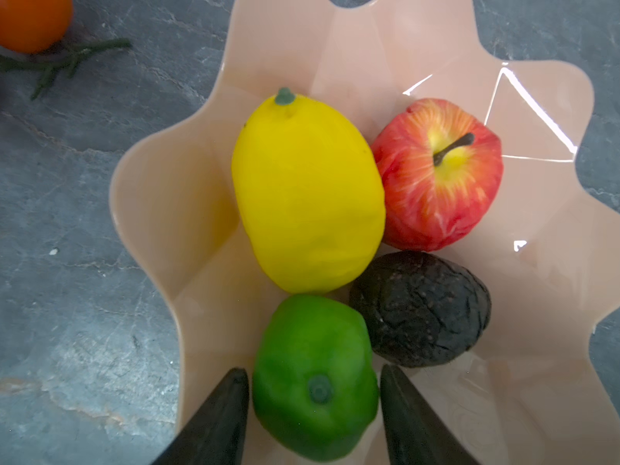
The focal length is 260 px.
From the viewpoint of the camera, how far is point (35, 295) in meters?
0.134

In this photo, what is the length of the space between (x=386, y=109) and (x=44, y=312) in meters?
0.215

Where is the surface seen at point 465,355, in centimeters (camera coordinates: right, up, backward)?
(9.7, -7.1, -16.0)

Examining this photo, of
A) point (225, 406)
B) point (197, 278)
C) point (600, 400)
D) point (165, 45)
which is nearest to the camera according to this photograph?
point (225, 406)

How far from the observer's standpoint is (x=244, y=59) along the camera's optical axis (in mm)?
113

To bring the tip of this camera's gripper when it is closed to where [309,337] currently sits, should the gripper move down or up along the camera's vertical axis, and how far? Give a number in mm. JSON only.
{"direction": "up", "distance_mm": 19}

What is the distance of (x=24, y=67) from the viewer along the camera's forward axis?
14.0cm

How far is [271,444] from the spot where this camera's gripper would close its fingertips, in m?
0.030

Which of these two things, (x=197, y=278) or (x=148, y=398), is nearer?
(x=197, y=278)

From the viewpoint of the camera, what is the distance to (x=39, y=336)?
0.132 meters

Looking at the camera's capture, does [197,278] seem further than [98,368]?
No

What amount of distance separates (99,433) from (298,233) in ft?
0.485

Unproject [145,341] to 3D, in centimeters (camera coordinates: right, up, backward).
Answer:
(-8.8, -5.5, -14.2)

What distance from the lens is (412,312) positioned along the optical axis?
11.6 cm

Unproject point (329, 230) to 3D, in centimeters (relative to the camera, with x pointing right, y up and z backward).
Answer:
(0.7, 0.1, -8.7)

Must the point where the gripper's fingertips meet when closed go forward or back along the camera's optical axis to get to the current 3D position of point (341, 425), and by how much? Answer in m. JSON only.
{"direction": "back", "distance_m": 0.018}

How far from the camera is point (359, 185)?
90 millimetres

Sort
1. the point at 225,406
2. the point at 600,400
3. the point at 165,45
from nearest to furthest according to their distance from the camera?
the point at 225,406
the point at 600,400
the point at 165,45

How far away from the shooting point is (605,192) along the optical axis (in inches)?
9.33

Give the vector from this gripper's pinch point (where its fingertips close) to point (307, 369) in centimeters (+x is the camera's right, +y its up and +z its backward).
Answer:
(-0.1, 1.1, 1.6)

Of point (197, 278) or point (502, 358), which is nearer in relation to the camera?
point (197, 278)

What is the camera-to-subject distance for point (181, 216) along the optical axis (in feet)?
0.323

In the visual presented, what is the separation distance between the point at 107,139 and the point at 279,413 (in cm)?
16.1

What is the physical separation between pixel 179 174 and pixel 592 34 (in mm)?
404

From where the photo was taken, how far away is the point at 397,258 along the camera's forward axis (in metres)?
0.131

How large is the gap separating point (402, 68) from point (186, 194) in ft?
0.453

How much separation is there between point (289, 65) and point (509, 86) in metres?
0.134
